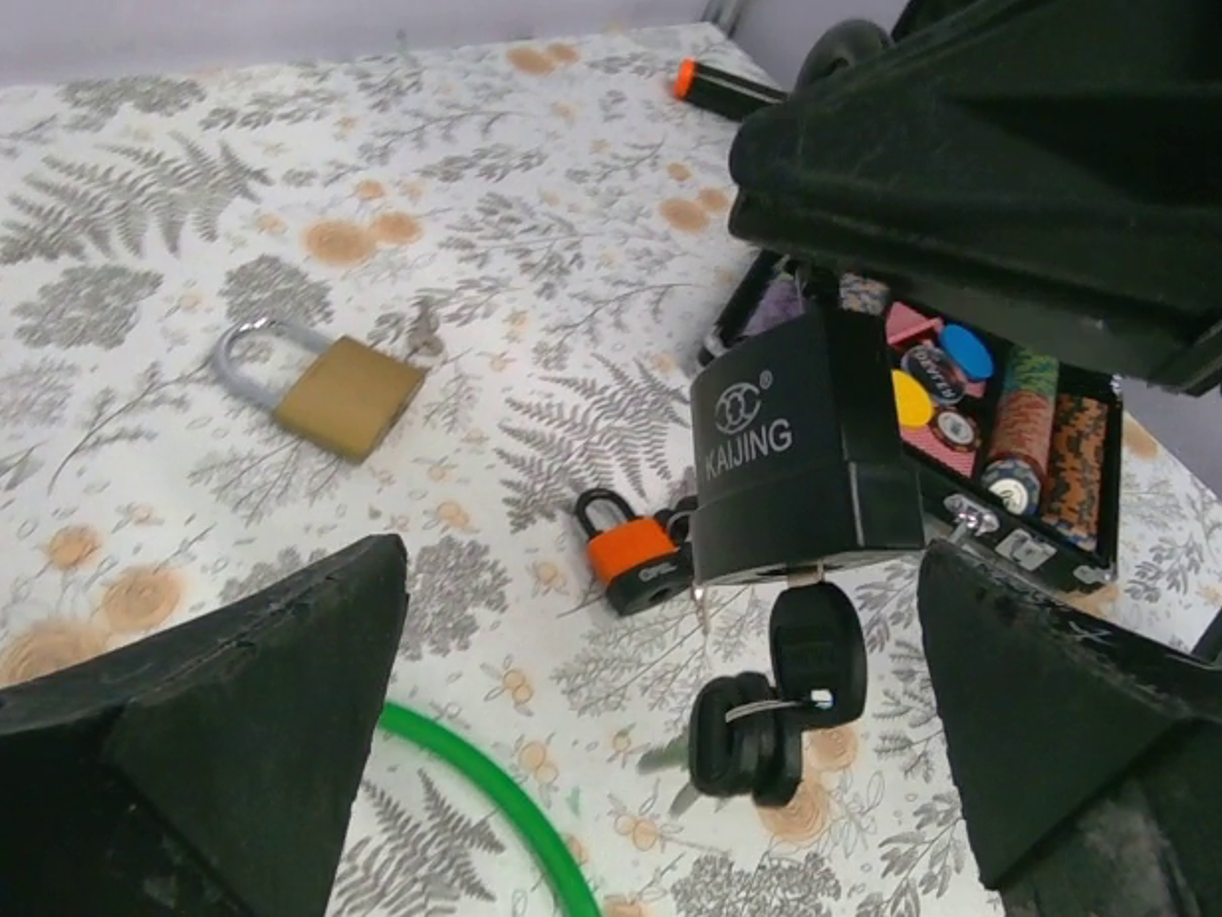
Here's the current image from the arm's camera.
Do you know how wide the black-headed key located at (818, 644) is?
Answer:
Somewhere near 0.017 m.
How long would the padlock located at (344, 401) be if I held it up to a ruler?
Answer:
Probably 0.104 m.
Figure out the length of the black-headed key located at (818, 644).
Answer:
0.026 m or so.
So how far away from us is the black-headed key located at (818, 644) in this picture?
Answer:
The black-headed key located at (818, 644) sits about 0.154 m away.
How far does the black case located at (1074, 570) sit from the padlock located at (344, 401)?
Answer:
Looks like 0.445 m.
